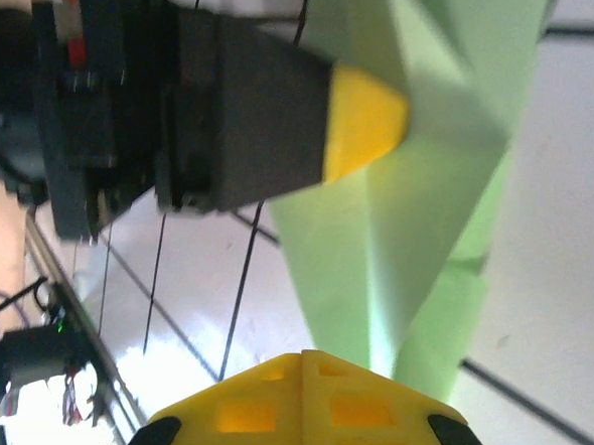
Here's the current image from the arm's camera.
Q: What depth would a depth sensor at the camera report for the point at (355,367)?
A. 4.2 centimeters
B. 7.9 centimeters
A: B
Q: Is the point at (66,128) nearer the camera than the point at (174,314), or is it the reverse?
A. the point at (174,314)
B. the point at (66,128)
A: B
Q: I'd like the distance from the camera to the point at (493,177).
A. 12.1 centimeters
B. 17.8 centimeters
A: A
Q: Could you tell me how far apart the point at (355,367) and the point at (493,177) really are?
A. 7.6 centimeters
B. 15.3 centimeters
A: A
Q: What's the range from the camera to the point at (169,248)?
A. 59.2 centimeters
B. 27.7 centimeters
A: B
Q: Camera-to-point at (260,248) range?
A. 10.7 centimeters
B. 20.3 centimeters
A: B
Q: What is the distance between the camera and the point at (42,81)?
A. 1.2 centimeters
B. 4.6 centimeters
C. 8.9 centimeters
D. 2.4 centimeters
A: C
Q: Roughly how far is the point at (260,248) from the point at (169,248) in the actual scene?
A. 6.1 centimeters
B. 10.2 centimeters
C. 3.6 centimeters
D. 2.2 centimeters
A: B
